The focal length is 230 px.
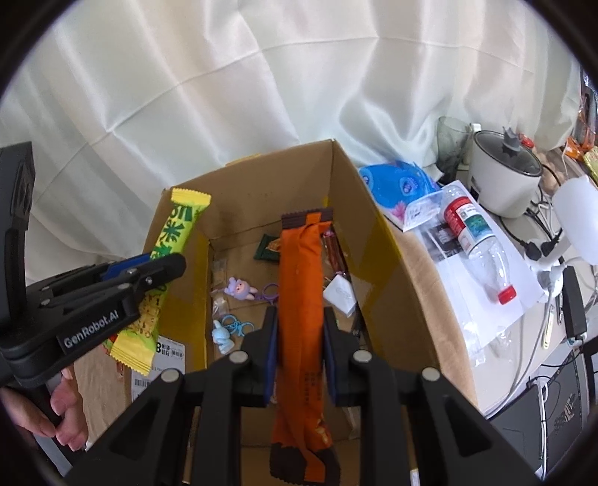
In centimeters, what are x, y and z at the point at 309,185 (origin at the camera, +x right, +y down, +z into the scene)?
(1.5, -9.5, 31.3)

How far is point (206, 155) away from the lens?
31.8 cm

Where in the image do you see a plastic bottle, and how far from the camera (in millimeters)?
(477,240), 263 millimeters

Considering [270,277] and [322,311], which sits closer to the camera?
[322,311]

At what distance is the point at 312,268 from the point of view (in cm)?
11.5

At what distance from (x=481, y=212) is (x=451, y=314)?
196 mm

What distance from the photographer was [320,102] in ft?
1.012

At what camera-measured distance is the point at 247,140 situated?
1.029 ft

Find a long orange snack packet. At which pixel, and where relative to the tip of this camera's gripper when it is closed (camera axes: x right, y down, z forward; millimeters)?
(301,285), offset (0, -21, -20)

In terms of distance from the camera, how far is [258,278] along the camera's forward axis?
0.346m

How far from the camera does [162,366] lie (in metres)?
0.181

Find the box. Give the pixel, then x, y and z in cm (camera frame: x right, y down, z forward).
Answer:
(377, 243), at (6.8, -0.8, 19.3)

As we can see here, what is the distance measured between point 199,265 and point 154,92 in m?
0.267

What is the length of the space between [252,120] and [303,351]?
0.305 metres

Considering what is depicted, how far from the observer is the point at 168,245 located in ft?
0.496

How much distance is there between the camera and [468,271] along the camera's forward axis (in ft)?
0.947

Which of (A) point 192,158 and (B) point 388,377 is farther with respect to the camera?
(A) point 192,158

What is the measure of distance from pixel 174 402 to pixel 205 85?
32.9 cm

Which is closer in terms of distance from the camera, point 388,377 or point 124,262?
point 388,377

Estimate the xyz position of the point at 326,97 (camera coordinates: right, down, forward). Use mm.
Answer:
(43, -248, 301)

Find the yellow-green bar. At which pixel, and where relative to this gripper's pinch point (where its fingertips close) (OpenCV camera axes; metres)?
(175, 232), offset (-0.095, -0.053, 0.026)
